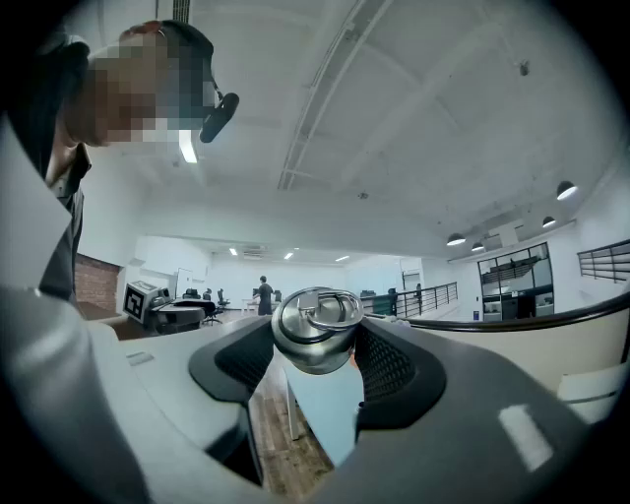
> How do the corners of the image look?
Dark, with fisheye vignetting
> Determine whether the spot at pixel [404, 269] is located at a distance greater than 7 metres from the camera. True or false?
false
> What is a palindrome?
A palindrome is a word or phrase that reads the same forwards and backwards, such as "level".
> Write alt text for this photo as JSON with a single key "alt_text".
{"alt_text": "Fisheye view of a gripper holding a shiny metal object in a white-ceilinged open office, with a person leaning in at the left"}
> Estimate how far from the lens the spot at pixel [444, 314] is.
4.0 metres
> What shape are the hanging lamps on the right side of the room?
Dome-shaped
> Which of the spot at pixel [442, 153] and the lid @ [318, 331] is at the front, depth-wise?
the lid @ [318, 331]
